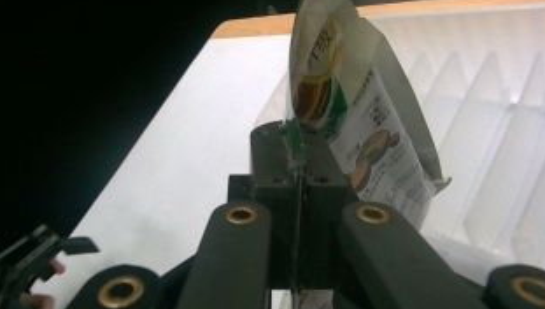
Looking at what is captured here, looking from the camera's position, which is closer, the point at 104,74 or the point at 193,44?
the point at 104,74

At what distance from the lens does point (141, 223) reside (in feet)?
1.616

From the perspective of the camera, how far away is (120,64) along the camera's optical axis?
3.358ft

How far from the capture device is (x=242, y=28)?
25.66 inches

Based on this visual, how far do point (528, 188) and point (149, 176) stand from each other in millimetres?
441

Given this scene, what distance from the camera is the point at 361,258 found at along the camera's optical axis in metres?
0.064

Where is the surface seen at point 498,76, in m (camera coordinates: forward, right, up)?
(0.284, 0.165, 0.057)

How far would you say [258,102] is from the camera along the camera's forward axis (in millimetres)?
488

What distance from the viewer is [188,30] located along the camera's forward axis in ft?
3.948

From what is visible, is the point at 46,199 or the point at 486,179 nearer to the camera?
the point at 486,179

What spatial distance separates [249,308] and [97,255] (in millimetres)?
527

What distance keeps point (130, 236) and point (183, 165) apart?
0.113 metres

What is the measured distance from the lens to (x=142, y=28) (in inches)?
42.16

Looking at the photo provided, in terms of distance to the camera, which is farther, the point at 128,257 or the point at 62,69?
the point at 62,69

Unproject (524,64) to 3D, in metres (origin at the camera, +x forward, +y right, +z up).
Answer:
(0.264, 0.171, 0.062)

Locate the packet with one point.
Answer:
[353,123]

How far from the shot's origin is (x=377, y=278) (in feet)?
0.191

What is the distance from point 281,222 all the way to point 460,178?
250 mm
